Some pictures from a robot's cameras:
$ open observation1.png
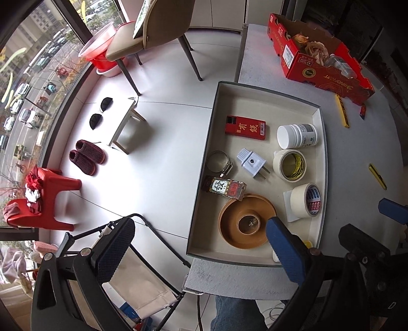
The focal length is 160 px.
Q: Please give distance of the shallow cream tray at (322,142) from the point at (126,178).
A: Best guess: 89.1 cm.
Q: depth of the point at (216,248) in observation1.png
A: 22.2 cm, roughly.
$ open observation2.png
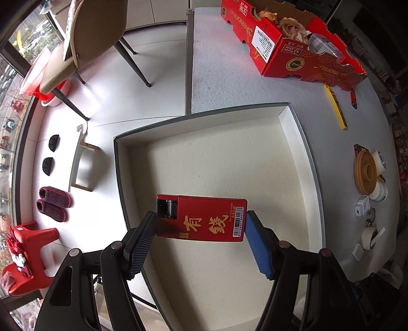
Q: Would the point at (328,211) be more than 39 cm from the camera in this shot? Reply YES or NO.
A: NO
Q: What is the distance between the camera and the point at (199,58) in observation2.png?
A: Somewhere near 20.0 cm.
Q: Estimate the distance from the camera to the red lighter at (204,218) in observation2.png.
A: That's 11.0 cm.
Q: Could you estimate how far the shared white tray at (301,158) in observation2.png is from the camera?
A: I'd say 16.1 cm.
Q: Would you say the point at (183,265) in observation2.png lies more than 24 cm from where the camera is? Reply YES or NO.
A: NO
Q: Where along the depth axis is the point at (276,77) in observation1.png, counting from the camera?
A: Roughly 27.8 cm.
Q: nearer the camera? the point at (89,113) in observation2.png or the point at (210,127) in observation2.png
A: That's the point at (210,127) in observation2.png.
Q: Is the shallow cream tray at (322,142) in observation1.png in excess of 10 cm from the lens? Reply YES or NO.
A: YES
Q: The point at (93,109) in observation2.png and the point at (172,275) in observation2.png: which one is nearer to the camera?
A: The point at (172,275) in observation2.png is closer.
